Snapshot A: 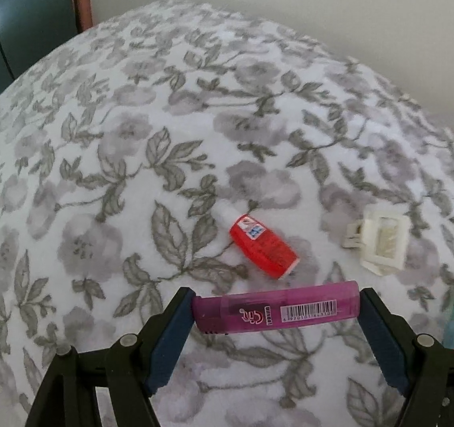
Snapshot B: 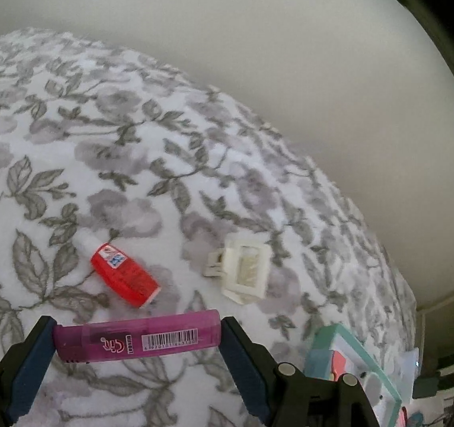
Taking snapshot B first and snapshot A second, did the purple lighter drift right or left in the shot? right
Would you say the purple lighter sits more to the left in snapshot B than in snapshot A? yes
